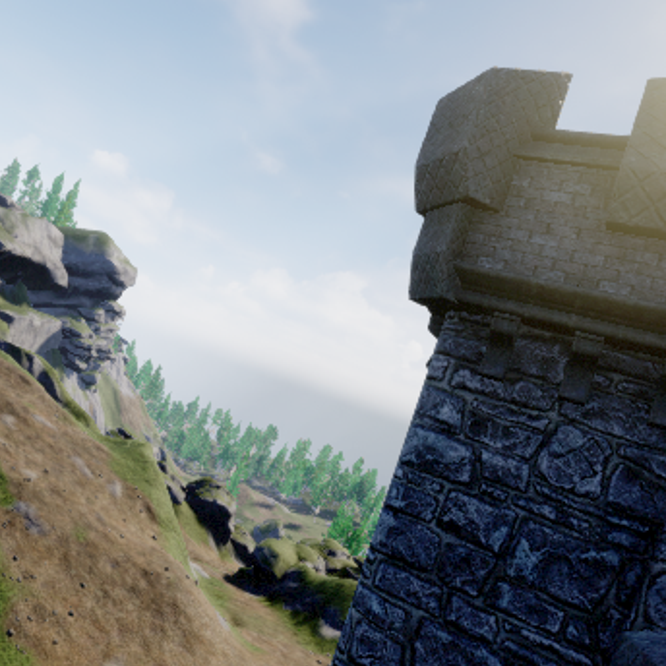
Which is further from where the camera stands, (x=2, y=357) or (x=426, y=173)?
(x=2, y=357)

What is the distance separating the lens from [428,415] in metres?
8.81

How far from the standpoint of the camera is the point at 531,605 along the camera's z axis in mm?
7855

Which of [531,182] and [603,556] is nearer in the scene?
[603,556]

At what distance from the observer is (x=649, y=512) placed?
25.2 ft

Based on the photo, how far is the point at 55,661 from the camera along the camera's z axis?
2170cm

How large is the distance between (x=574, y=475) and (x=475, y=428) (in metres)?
1.27

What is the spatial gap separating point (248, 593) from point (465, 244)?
134 feet

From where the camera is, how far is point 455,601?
320 inches

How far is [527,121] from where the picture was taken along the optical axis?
8722 mm

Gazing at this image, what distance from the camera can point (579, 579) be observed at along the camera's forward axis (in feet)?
25.4

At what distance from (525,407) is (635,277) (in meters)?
2.06

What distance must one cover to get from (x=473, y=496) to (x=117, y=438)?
43.5m

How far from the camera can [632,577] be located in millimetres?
7593

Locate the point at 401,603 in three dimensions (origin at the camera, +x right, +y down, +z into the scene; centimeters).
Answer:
(85, 354, 833)

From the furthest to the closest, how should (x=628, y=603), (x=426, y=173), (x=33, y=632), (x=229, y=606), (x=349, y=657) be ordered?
(x=229, y=606) > (x=33, y=632) > (x=426, y=173) > (x=349, y=657) > (x=628, y=603)

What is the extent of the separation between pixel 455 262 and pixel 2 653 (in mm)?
21649

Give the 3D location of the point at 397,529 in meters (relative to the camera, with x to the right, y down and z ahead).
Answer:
(0.82, 2.65, 8.57)

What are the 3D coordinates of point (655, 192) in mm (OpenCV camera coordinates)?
(3684, -1637, 7603)

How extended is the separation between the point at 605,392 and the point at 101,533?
2854cm

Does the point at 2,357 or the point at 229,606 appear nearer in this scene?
the point at 229,606

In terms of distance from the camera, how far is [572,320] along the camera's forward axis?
805cm

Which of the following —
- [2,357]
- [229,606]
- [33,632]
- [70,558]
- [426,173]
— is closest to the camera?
[426,173]
